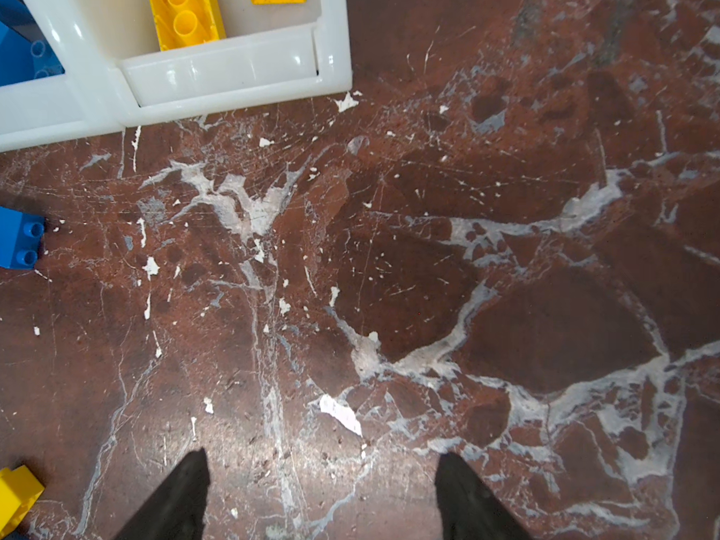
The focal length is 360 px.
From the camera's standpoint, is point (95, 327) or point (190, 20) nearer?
point (190, 20)

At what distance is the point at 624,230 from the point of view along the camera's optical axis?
0.194 metres

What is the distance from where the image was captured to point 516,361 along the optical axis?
0.193 m

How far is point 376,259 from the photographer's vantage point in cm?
19.6

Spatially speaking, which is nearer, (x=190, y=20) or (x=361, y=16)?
(x=190, y=20)

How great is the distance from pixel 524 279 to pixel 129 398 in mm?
225

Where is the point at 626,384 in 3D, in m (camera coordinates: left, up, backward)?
(-0.126, -0.051, -0.192)

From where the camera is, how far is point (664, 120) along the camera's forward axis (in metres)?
0.195

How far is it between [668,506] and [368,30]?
10.49 inches

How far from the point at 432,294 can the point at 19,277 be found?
0.248 meters

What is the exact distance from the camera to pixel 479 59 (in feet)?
0.649

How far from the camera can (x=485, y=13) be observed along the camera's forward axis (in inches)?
7.81

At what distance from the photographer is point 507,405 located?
0.193 meters

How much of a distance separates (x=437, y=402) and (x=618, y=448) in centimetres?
8.5

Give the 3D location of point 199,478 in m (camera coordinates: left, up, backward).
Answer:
(0.039, -0.047, -0.084)

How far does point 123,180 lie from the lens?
0.201m

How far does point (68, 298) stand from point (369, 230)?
0.604 ft

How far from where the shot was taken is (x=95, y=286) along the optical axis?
19.9cm

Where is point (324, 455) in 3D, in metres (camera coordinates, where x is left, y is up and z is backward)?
(0.020, -0.092, -0.194)

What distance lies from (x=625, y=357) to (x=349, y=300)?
0.445 feet
